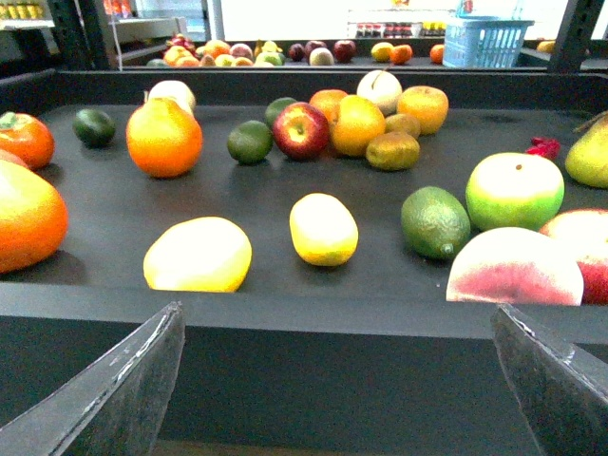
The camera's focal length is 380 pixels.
From the camera's view, if a tape measure were pulled out from the green-white apple to reach the gripper, which way would it extend, right or left? left
Treating the image as a 2D array with row 0 at the bottom, is the pink-white fruit at (514, 270) in a lower-numbered row than the green-white apple? yes
Suppose the wrist-camera picture is spun 180 degrees. Of the pink-white fruit at (514, 270) or the green-white apple, which ends up closer to the image's bottom? the green-white apple
